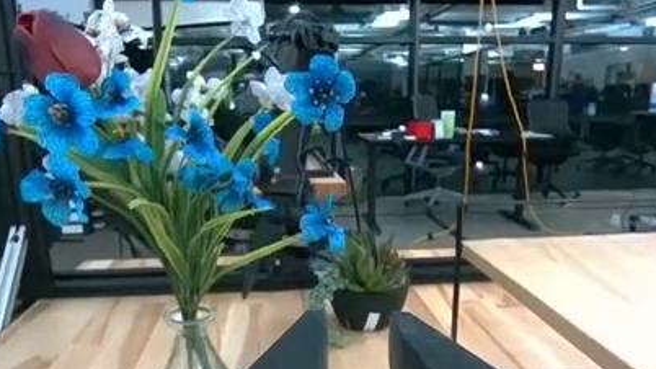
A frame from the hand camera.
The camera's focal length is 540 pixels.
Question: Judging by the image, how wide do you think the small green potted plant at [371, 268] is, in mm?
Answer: The small green potted plant at [371, 268] has a width of 80mm.

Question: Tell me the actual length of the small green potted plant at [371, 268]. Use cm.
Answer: The object referred to as the small green potted plant at [371, 268] is roughly 11.2cm long.

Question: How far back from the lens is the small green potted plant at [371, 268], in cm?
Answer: The small green potted plant at [371, 268] has a depth from the camera of 59.0cm.

